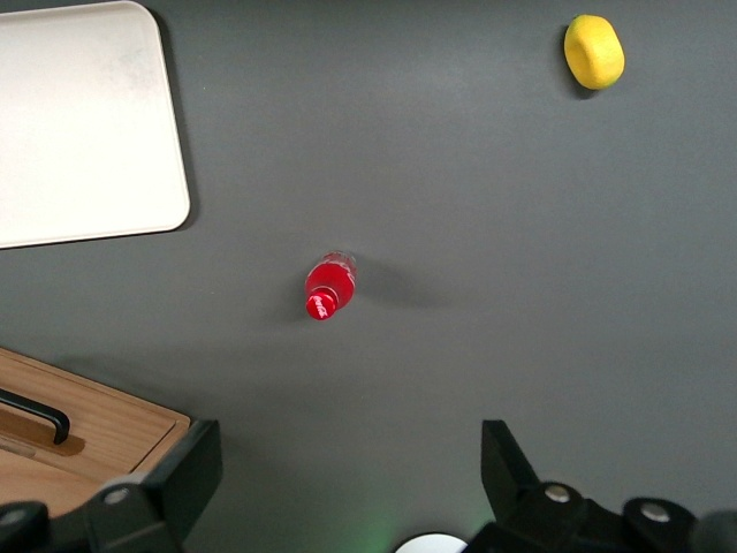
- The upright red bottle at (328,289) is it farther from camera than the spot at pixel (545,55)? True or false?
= False
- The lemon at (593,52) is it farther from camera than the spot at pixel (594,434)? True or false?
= False
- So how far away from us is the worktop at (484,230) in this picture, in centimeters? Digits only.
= 58.5
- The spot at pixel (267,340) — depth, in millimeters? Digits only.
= 610
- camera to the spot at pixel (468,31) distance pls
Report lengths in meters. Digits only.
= 0.539
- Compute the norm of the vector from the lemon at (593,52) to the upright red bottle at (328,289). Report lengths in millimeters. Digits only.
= 407
